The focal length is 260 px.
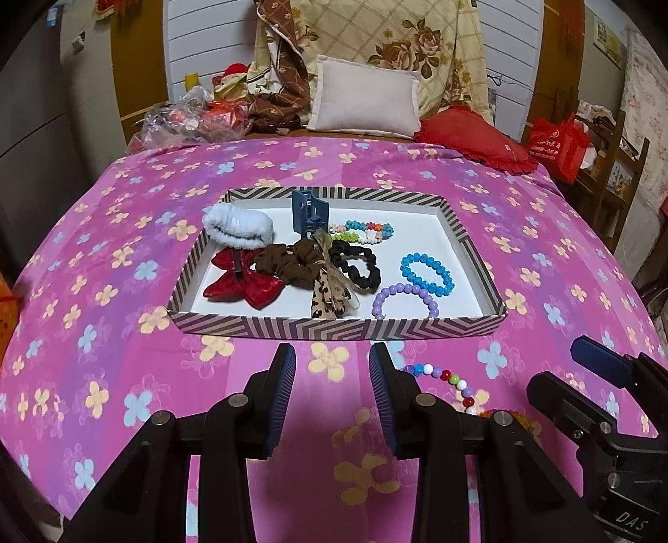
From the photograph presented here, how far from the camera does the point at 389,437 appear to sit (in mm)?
70

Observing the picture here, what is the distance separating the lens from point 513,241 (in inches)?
14.57

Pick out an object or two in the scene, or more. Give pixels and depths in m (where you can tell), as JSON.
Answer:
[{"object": "leopard-print ribbon", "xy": [329, 295], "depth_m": 0.226}, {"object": "blue bead bracelet", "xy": [428, 276]}, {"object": "brown scrunchie", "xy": [290, 263], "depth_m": 0.271}, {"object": "white fluffy band", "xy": [239, 228]}, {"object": "pastel bead bracelet", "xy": [361, 233]}, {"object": "black scrunchie", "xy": [359, 269]}]

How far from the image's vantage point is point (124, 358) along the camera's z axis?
0.660 feet

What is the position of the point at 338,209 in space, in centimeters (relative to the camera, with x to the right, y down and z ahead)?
(0.7, -9.4, 38.9)

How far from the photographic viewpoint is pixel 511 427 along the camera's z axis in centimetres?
5.5

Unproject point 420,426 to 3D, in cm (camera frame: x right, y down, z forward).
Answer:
(2.6, 4.6, 6.7)

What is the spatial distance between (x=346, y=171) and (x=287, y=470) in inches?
18.23

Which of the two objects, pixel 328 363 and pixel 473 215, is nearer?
pixel 328 363

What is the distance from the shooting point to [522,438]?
4.9cm

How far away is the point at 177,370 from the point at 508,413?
0.252m

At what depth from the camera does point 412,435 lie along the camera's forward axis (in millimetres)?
64

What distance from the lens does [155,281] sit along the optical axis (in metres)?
0.279

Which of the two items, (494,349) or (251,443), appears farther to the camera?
(494,349)

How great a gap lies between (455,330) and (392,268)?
0.108 meters

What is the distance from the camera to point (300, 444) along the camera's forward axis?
0.170 meters

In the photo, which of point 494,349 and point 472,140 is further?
point 472,140

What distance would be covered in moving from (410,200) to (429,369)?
259 mm
